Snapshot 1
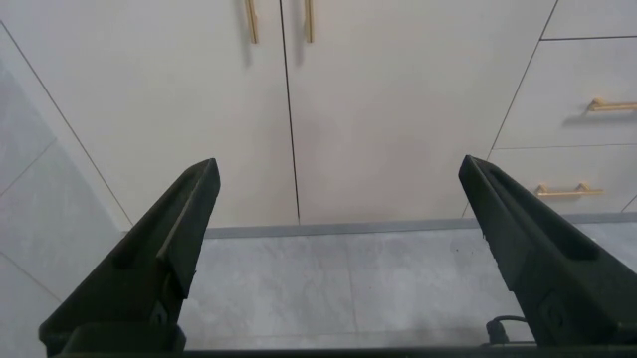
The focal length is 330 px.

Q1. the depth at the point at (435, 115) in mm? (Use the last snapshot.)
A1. About 619 mm.

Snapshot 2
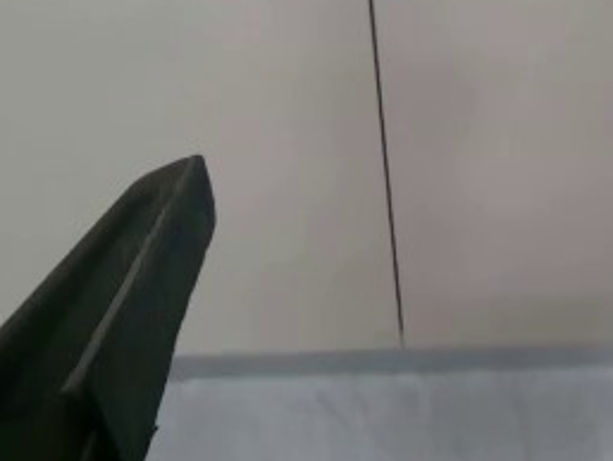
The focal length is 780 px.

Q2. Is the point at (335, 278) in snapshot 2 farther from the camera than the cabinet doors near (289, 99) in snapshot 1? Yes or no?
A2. Yes.

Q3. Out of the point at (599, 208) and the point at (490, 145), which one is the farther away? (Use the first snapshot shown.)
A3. The point at (599, 208).

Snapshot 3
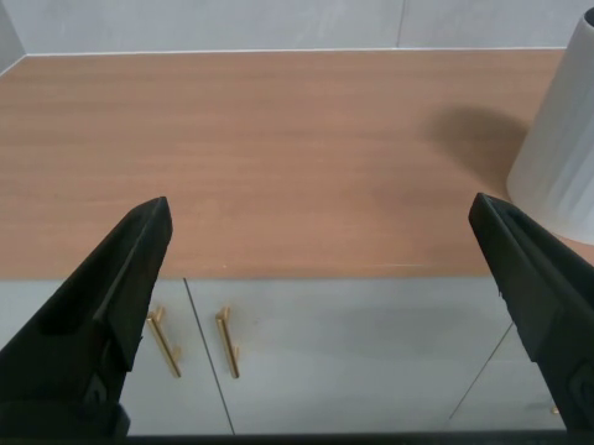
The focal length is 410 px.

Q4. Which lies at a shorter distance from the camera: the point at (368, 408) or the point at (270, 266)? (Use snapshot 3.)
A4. The point at (270, 266).

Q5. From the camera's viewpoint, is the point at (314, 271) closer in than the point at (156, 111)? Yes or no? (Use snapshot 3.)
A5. Yes.

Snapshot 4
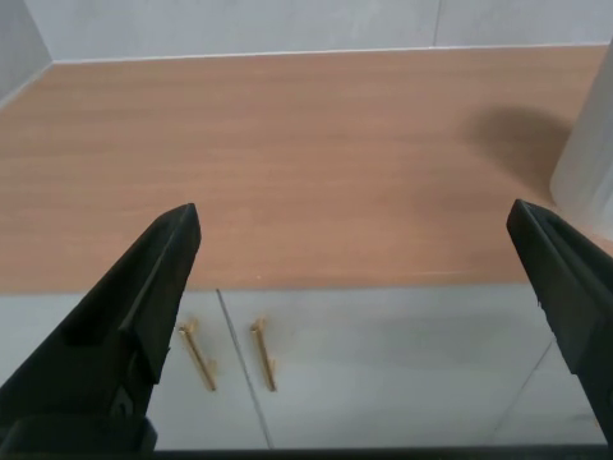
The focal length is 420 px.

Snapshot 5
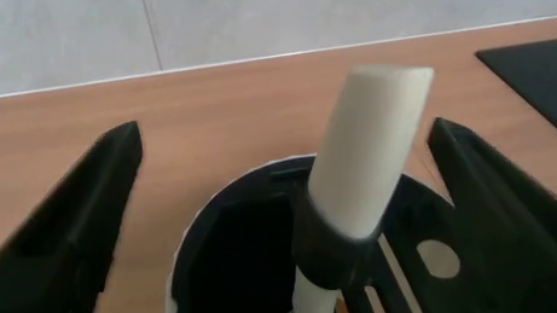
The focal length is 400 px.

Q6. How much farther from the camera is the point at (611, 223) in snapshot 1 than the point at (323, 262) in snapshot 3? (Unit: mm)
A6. 526 mm.

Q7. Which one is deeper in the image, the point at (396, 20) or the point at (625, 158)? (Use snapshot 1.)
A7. The point at (625, 158).

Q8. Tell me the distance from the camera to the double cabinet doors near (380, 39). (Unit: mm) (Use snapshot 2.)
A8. About 534 mm.

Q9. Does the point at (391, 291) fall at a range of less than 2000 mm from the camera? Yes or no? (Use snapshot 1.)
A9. Yes.

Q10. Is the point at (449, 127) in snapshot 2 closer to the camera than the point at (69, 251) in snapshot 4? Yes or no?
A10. No.

